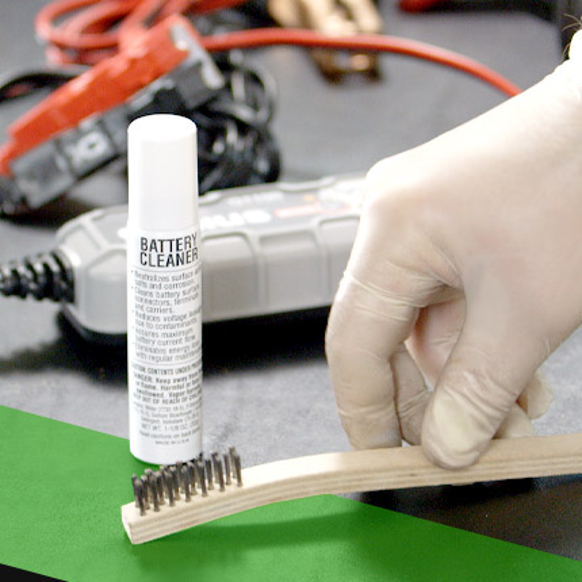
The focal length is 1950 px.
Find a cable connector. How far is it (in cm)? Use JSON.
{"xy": [100, 131], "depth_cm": 78.3}
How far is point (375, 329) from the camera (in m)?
0.618
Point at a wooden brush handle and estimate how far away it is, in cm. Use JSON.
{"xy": [414, 471], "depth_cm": 61.8}
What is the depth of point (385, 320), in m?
0.618
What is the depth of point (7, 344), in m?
0.709
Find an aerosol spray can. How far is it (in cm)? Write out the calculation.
Position in the image: (164, 291)
Edges: (161, 115), (167, 462)
Size in pixels = √((167 − 161)² + (462 − 115)²) = 347 px
Physical size ≈ 10.9 cm
Distance from the camera = focal length × physical size ÷ size in pixels = 1950 × 10.9 ÷ 347 = 61.3 cm
